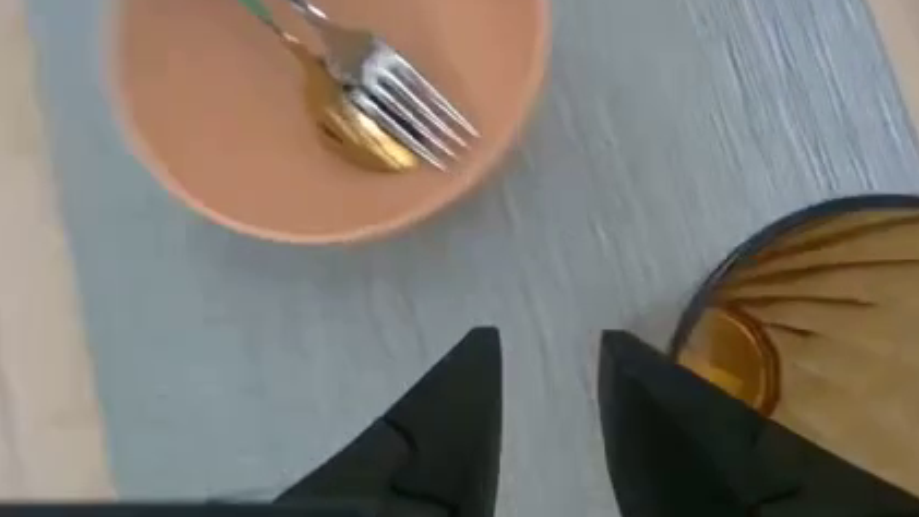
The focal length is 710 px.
### Tell me the gap between the fingertips and the fork near x=356, y=88.
[a] 8 inches [b] 4 inches
[a] 8 inches

### Tell me the gap between the fingertips and the spoon near x=356, y=145.
[a] 13 inches [b] 8 inches [c] 5 inches [d] 3 inches
[b] 8 inches

